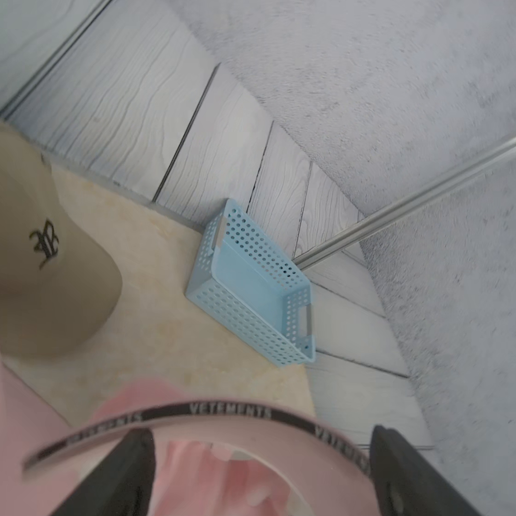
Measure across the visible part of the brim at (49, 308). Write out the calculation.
Actual size ≈ 15.5 cm
Opposite edges: (12, 354), (101, 246)
Apparent size = sqrt((101 - 12)^2 + (354 - 246)^2) = 140 px
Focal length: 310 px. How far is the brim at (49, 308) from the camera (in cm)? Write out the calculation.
Distance from the camera = focal length * actual size / apparent size = 310 * 15.5 / 140 = 34.3 cm
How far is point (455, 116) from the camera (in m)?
0.566
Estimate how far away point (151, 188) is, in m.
0.535
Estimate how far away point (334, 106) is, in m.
0.515
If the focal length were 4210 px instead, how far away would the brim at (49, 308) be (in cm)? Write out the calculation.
Distance from the camera = focal length * actual size / apparent size = 4210 * 15.5 / 140 = 466.1 cm
